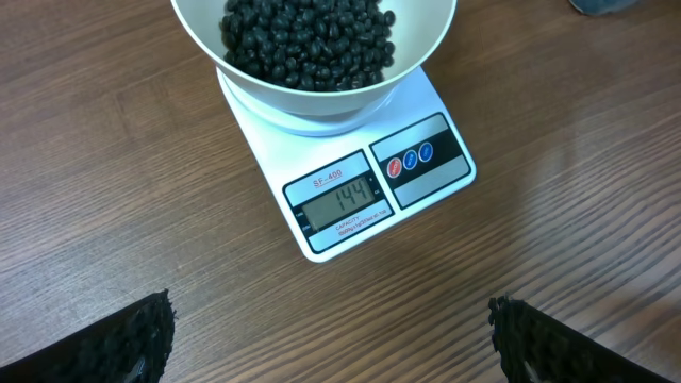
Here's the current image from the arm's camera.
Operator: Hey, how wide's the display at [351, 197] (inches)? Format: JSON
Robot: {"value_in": 0.8}
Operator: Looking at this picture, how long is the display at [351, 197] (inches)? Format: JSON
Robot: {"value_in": 2.0}
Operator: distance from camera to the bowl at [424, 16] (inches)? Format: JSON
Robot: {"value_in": 9.1}
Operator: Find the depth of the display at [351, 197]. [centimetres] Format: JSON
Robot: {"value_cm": 25.5}
